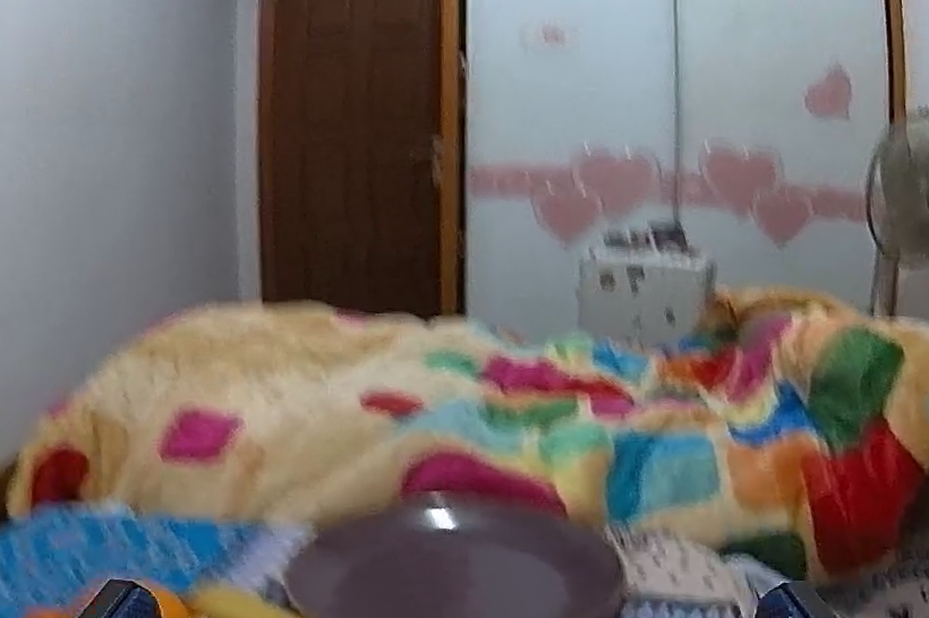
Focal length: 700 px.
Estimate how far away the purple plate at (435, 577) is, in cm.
40.6
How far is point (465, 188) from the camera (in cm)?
220.1
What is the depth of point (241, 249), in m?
2.959
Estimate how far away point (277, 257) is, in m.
2.962
